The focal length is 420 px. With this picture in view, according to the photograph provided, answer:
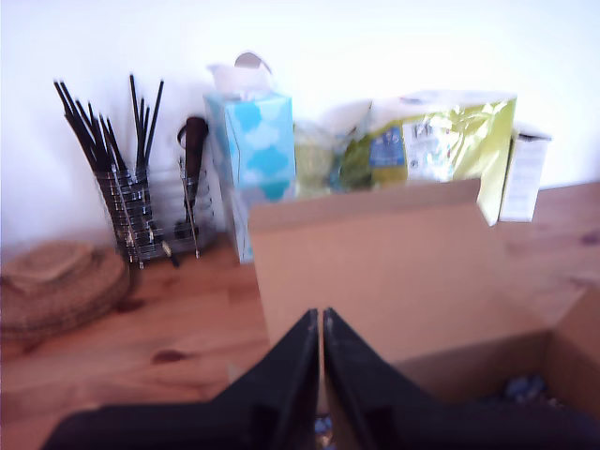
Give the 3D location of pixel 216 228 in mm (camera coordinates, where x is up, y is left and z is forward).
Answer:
(3, 159, 743)

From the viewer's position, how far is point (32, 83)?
590mm

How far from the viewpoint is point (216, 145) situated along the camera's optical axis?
648 mm

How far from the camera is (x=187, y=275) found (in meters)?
0.637

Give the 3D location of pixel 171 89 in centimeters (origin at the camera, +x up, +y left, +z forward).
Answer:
(21.0, 20.2, 63.5)

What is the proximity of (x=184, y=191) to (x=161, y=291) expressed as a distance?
0.176 m

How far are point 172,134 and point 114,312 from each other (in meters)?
0.281

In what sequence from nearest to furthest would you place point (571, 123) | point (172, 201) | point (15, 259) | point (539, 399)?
point (539, 399), point (15, 259), point (172, 201), point (571, 123)

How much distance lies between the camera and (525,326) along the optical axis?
34.9 centimetres

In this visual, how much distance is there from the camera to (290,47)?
647 mm

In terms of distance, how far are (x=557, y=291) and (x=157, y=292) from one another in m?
0.536

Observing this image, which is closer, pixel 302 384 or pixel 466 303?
pixel 302 384

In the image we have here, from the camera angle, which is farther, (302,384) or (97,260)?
(97,260)

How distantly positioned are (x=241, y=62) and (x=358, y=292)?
1.450 ft

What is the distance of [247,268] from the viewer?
25.38 inches

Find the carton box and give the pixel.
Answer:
(376, 271)

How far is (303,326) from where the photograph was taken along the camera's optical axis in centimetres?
11.5

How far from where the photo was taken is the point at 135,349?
0.496m
